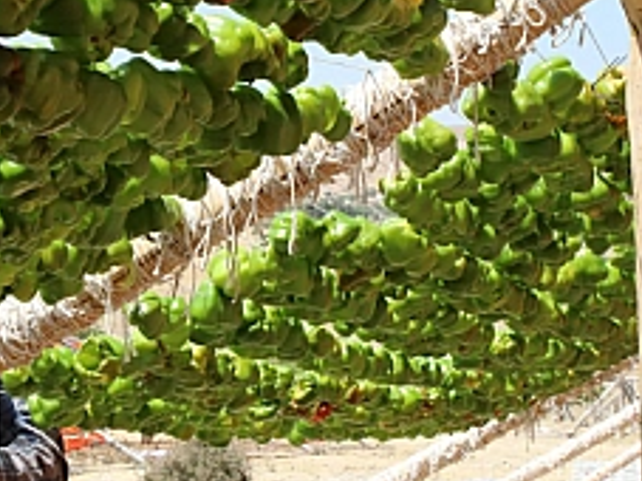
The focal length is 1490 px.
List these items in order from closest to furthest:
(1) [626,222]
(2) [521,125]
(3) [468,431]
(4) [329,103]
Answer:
(4) [329,103]
(2) [521,125]
(1) [626,222]
(3) [468,431]

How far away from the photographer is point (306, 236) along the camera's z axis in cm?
404

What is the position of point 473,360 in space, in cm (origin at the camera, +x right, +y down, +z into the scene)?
(66, 53, 665)

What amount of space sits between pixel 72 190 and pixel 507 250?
106 inches

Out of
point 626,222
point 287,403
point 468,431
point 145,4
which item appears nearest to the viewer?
point 145,4

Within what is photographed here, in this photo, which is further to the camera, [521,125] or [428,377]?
[428,377]

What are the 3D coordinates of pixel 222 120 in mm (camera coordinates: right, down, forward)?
(-154, -186, 2308)

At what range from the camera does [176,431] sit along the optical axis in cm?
657

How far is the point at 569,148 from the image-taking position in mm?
3921

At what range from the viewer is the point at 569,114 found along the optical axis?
3.77 m

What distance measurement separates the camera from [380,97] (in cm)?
331

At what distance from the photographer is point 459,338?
5.64 m

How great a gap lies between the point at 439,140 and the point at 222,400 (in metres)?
2.40

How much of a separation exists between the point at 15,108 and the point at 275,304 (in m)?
2.53

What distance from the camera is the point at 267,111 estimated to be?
2.47 meters

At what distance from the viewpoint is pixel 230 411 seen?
6195 mm

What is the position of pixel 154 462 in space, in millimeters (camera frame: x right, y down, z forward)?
(-1683, 2247, 14949)

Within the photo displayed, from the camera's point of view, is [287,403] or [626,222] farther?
[287,403]

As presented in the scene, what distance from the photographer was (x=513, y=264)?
16.8ft

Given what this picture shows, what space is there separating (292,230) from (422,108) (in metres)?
0.65

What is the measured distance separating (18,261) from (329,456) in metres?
27.0

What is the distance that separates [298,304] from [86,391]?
4.05 ft

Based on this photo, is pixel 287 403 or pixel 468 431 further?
pixel 468 431
